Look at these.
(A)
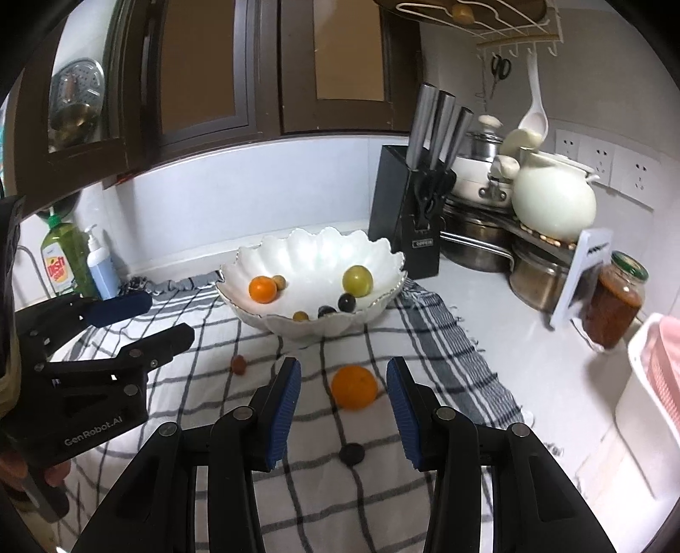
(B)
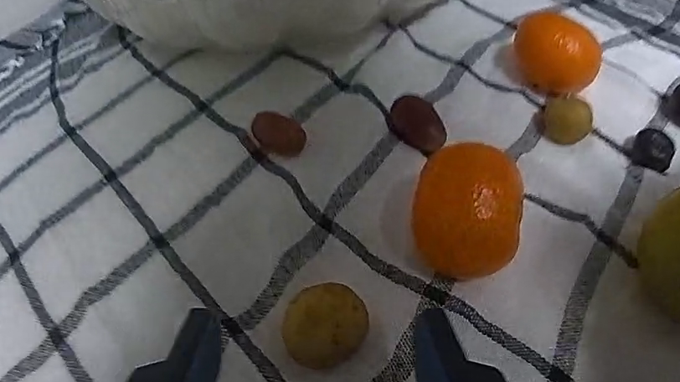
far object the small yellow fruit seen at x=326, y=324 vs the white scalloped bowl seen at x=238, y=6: white scalloped bowl
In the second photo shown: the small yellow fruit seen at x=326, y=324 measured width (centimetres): 2.8
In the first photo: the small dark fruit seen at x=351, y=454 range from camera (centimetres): 19.4
